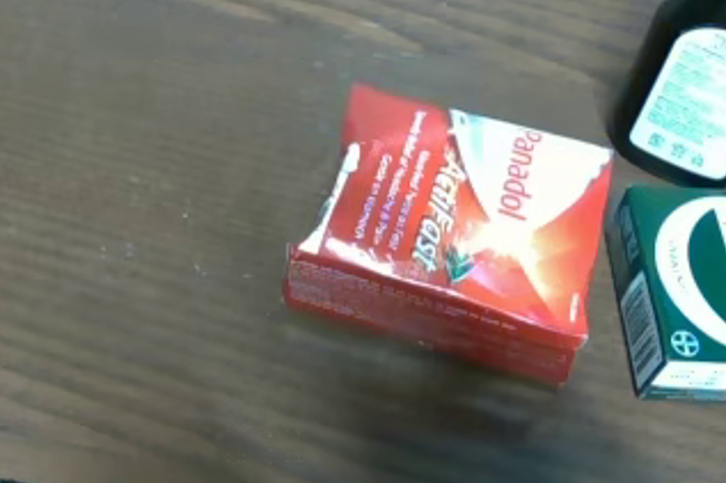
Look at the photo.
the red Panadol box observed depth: 21 cm
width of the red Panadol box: 8 cm
